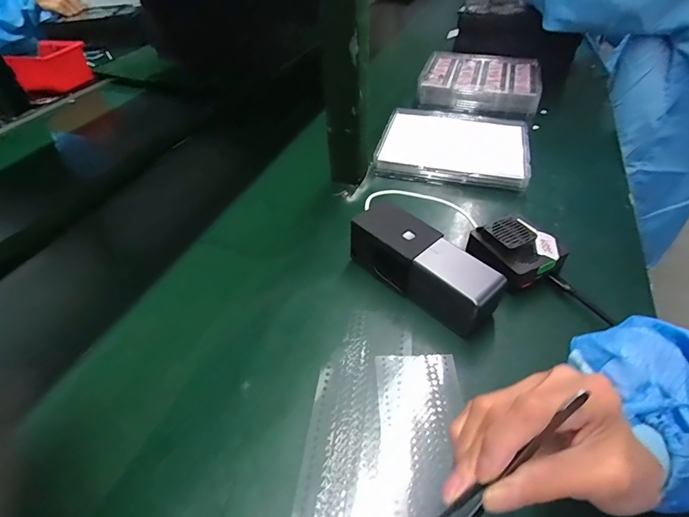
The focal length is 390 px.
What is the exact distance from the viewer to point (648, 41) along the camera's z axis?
2.105ft

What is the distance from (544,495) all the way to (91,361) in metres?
0.35

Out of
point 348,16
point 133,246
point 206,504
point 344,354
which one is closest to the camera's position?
point 206,504

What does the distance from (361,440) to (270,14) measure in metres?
1.11

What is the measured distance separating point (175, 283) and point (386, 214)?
0.818ft

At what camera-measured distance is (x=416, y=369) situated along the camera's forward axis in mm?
349

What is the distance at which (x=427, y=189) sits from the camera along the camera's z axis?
548 mm

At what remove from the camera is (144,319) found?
15.65 inches

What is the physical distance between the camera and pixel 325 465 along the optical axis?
29.6 cm

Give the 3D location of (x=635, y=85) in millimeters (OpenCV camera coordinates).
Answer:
(492, -292, 663)

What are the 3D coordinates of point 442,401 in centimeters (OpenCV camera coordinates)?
(8.2, 12.0, 32.9)

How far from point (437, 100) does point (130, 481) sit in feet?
2.29

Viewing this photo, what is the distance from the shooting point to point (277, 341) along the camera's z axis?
0.38m

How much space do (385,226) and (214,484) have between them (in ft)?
0.88

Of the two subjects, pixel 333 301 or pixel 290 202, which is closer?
pixel 333 301

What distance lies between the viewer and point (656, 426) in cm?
21.9

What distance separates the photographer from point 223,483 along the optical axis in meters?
0.29

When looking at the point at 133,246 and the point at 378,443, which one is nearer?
the point at 378,443

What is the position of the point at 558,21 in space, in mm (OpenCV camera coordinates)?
(355, -395, 651)

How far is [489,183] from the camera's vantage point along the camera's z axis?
53.0 centimetres

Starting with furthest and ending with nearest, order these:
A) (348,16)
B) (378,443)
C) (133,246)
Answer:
(133,246)
(348,16)
(378,443)

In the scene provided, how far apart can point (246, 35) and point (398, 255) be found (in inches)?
38.24

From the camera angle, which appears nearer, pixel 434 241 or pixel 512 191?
pixel 434 241
